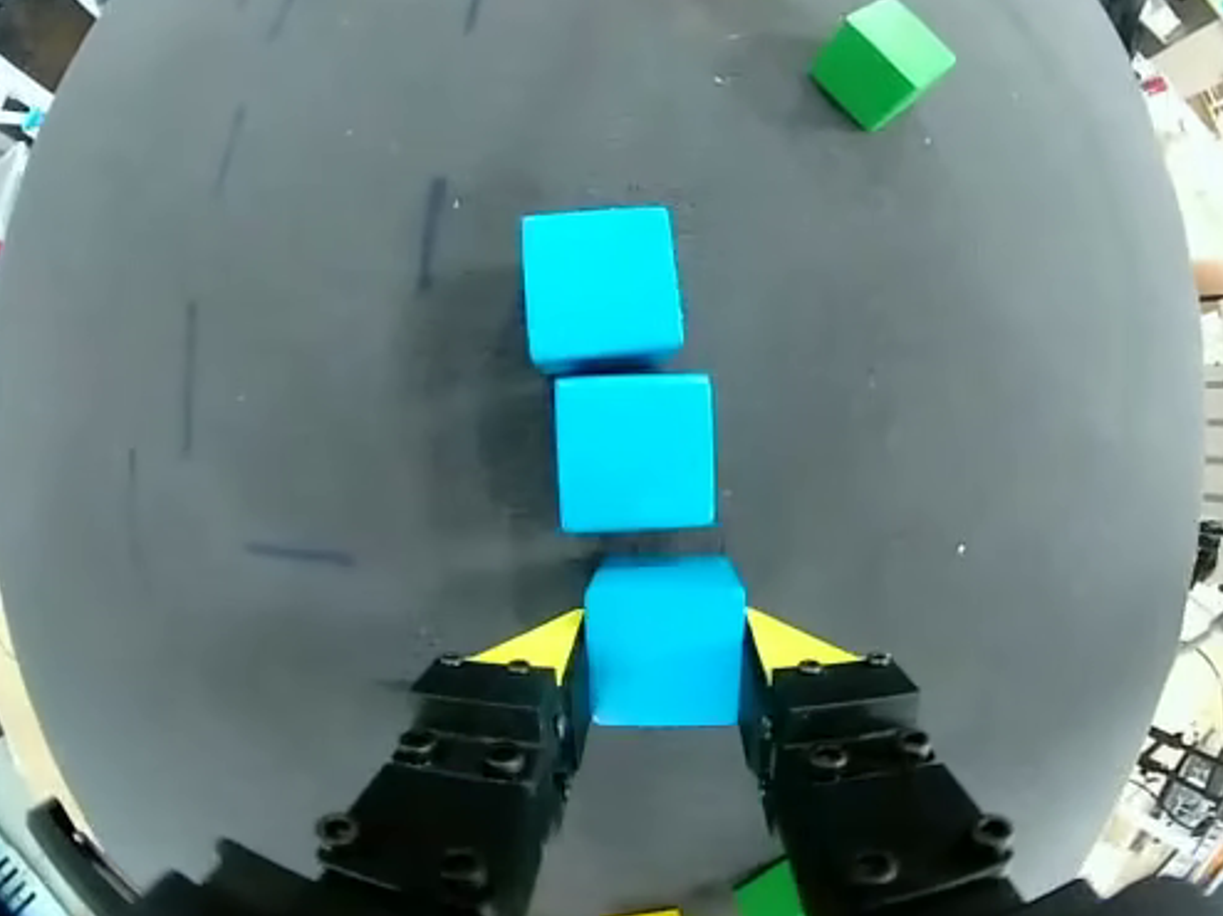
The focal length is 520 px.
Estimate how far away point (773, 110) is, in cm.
13.5
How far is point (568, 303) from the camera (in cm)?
9.7
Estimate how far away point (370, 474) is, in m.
0.118
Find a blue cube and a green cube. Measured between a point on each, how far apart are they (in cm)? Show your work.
Blue cube: at (602, 298), depth ≈ 9.8 cm
Green cube: at (882, 60), depth ≈ 11.2 cm
Difference across the image ≈ 10.7 cm
Depth difference = 11.2 - 9.8 = 1.4 cm
Distance = sqrt(difference across the image^2 + depth difference^2) = sqrt(10.7^2 + 1.4^2) = 10.8 cm
